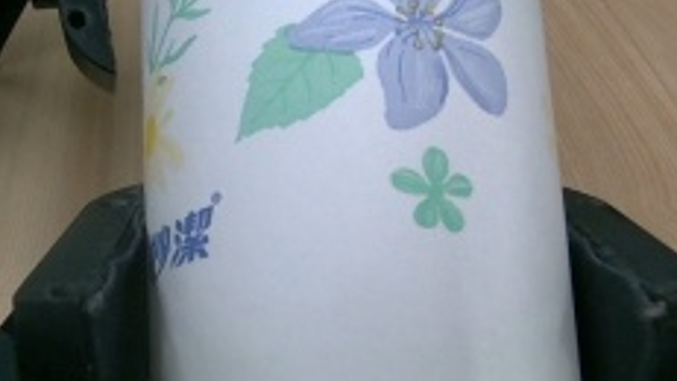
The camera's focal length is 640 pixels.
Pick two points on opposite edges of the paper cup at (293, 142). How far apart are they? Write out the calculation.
Actual size ≈ 5.2 cm
Opposite edges: (146, 149), (553, 130)
Size in pixels = √((553 - 146)² + (149 - 130)²) = 407 px
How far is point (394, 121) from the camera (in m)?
0.069
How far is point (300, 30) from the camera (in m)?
0.072
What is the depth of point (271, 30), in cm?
7.3
